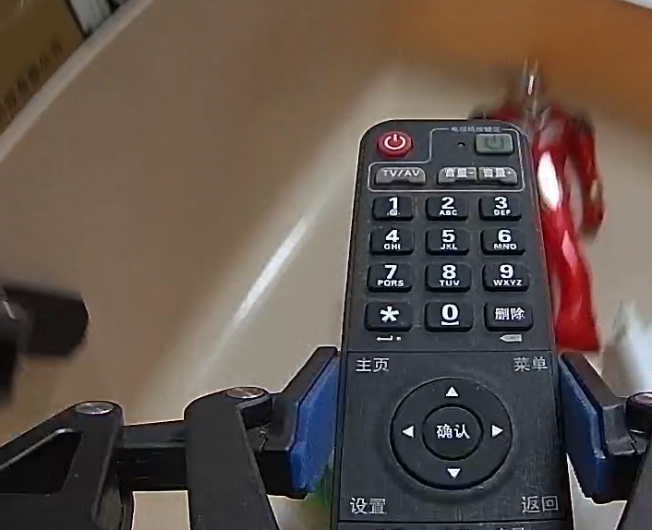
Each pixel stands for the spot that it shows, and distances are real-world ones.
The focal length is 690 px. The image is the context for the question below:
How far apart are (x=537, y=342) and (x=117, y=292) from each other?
132 millimetres

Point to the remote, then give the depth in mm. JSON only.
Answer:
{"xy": [447, 292], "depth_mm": 133}

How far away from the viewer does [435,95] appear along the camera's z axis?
11.51 inches

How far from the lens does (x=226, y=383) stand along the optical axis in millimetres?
242

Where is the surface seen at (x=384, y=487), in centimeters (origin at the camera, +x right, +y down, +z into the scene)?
(0.9, 3.8, 11.4)

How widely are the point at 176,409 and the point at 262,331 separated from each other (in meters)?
0.04

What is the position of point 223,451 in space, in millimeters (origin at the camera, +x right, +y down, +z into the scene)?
(-13, 23, 85)

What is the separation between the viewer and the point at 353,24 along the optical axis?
0.853 feet

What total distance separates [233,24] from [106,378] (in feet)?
0.39

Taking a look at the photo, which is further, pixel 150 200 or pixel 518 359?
pixel 150 200

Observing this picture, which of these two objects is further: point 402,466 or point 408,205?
point 408,205

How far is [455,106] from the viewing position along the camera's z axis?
290 millimetres

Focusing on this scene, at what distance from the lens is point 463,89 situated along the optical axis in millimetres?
290

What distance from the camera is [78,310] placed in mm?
188

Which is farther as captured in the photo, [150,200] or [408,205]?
[150,200]

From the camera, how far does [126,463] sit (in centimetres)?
9.0

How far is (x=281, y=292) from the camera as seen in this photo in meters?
0.26

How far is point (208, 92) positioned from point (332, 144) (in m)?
0.08
